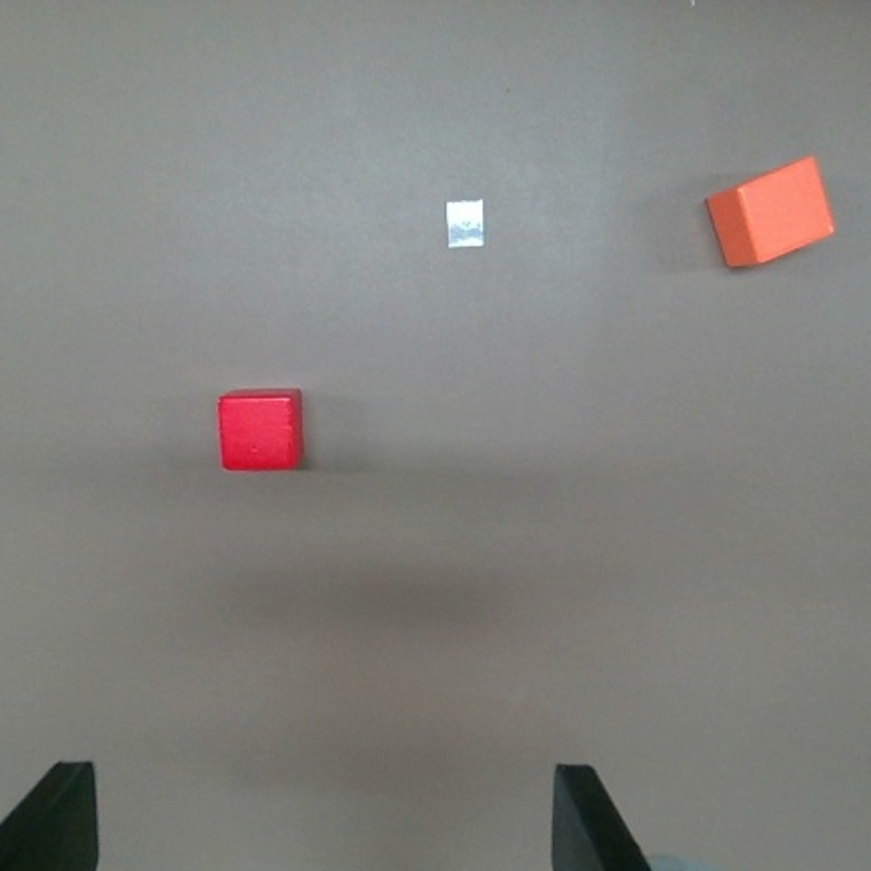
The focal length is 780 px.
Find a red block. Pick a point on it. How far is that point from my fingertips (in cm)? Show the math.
Where the fingertips would meet: pixel (327, 782), depth ≈ 16.4 cm
Red block: pixel (261, 421), depth ≈ 50.7 cm
Ahead = object depth - fingertip depth = 50.7 - 16.4 = 34.3 cm
Right of the fingertips ≈ -6.5 cm
Down from the fingertips ≈ -10.6 cm
Distance = sqrt(ahead^2 + right^2 + down^2) = sqrt(34.3^2 + (-6.5)^2 + (-10.6)^2) = 36.5 cm
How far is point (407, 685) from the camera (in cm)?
59.9
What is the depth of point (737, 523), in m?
0.564
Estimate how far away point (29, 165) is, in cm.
51.5
